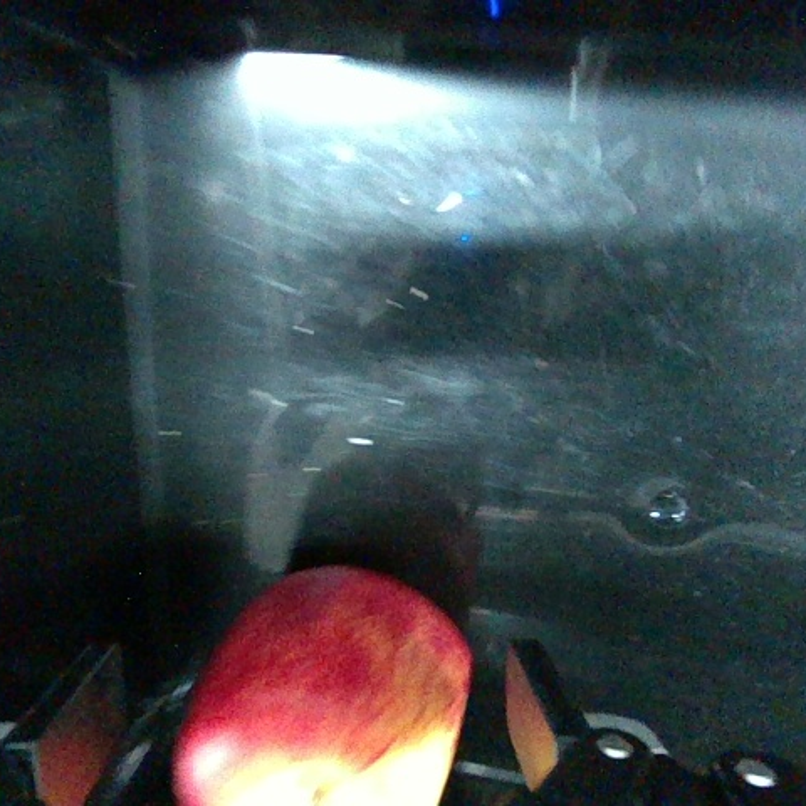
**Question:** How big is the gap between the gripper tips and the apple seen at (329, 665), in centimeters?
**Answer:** 1.6 cm.

